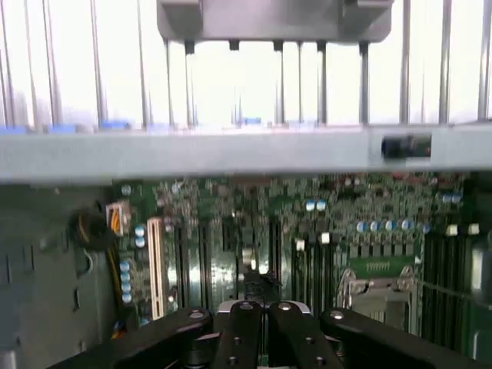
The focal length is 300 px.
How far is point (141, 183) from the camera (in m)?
0.257
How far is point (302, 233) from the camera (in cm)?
26.7
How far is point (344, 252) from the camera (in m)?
0.272
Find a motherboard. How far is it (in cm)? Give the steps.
Pixel: (337, 238)
Edge pixels: (119, 252), (423, 252)
Size in pixels = 423 - 119 = 304 px
Real size ≈ 27.4 cm
Depth = focal length · real size / size in pixels = 300 · 27.4 / 304 = 27.0 cm
